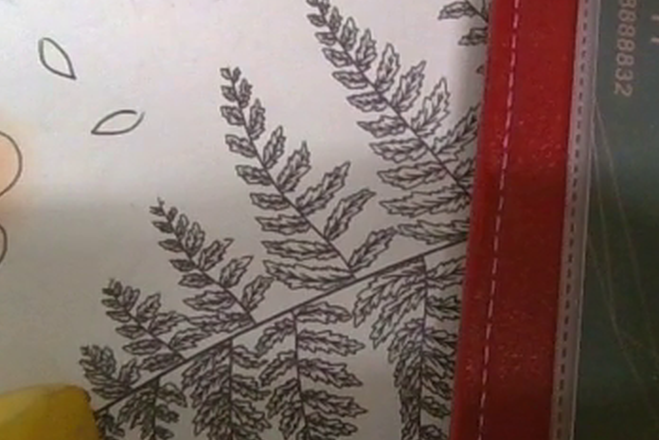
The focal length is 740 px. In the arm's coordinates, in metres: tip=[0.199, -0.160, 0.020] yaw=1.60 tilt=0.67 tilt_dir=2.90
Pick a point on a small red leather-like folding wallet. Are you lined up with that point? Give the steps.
Small red leather-like folding wallet: at (508, 253)
Where the gripper would land if lowered vertically: (446, 403)
Error right in the picture: about 0.009 m
Error up in the picture: about 0.020 m
Picture right, in the arm's axes = (cos(yaw), sin(yaw)) = (cos(1.60), sin(1.60)) = (-0.029, 1.000)
Picture up, in the arm's axes = (-sin(yaw), cos(yaw)) = (-1.000, -0.029)
Move = error right * picture right + error up * picture up = 0.009 * (-0.029, 1.000) + 0.020 * (-1.000, -0.029) = (-0.020, 0.008) m
Goal = tip + move = (0.199, -0.160) + (-0.020, 0.008) = (0.179, -0.152) m
Length of the move = sqrt((-0.020)^2 + 0.008^2) = 0.022 m
Lined up (within 0.02 m)? 0.022 >= 0.02, so no
